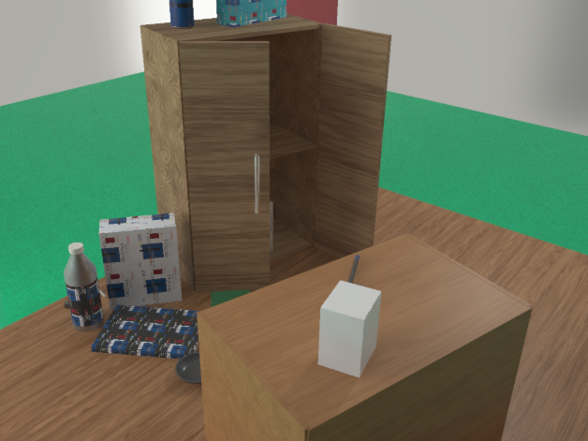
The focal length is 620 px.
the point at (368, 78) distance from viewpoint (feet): 4.7
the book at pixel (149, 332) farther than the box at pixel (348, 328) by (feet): 1.9
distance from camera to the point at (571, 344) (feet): 4.6
